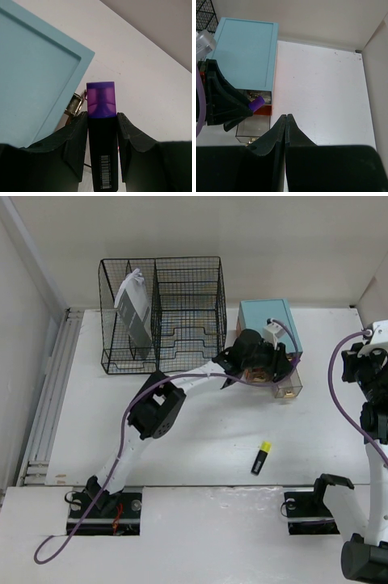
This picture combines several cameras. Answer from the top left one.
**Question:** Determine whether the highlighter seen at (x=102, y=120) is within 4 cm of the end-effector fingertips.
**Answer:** Yes.

